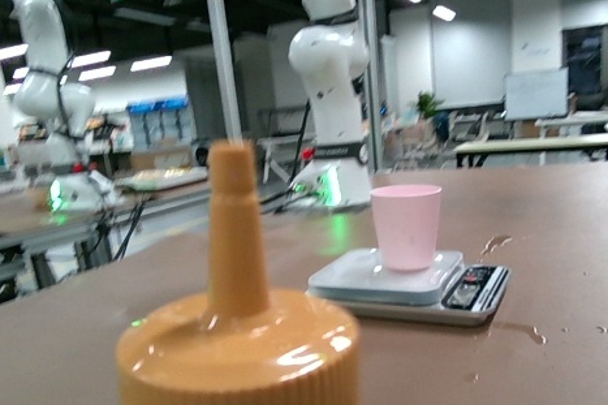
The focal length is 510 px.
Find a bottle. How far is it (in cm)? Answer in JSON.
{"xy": [237, 387], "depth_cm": 8.7}
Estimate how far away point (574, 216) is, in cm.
87.6
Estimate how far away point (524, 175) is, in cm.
141.0
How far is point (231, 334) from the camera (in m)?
0.10
